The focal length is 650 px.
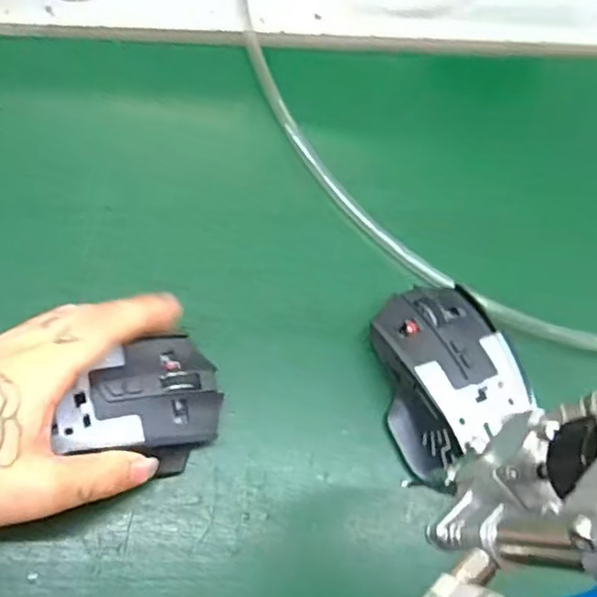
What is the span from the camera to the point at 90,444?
0.296 metres

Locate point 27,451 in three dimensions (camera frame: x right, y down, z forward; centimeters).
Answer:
(-11.4, 6.4, 25.6)

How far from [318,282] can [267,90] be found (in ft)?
0.433

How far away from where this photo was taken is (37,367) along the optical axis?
10.48 inches

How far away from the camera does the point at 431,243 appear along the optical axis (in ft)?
2.078

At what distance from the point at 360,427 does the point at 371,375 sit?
0.030 m

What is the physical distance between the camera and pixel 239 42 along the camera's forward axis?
42.9 centimetres

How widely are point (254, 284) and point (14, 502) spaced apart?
18.5 centimetres

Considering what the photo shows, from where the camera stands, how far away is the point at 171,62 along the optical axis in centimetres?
42.9

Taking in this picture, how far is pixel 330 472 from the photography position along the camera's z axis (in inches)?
13.58

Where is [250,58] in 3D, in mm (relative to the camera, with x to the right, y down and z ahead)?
(-34, -149, 427)

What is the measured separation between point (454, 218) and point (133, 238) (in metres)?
0.337

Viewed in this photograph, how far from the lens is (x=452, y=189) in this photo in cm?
61.7

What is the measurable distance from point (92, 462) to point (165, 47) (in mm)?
278

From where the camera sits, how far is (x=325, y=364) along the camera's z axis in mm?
368

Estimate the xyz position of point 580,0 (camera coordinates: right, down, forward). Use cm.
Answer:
(18.8, -20.1, 50.2)

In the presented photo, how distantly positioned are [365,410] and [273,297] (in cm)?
8.2

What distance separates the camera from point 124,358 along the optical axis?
1.034ft
